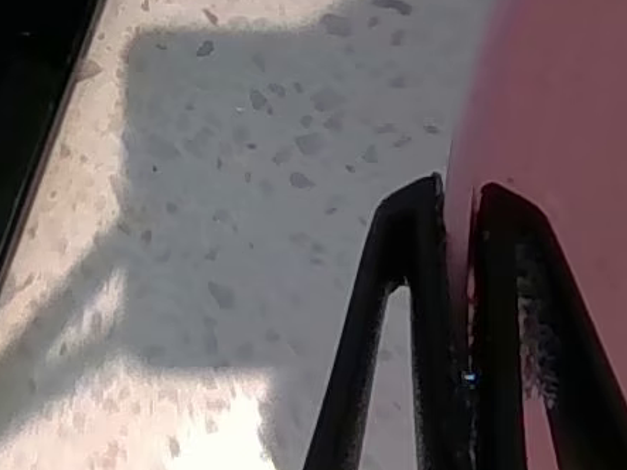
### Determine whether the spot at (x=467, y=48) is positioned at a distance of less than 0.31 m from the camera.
yes

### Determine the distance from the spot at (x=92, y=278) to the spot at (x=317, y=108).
approx. 0.048 m

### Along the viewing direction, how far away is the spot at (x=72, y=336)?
approx. 0.160 m

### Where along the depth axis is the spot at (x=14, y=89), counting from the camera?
approx. 0.154 m

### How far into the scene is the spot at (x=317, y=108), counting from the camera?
approx. 0.156 m

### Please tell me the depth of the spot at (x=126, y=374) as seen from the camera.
approx. 0.161 m

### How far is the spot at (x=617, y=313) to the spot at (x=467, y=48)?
approx. 0.053 m

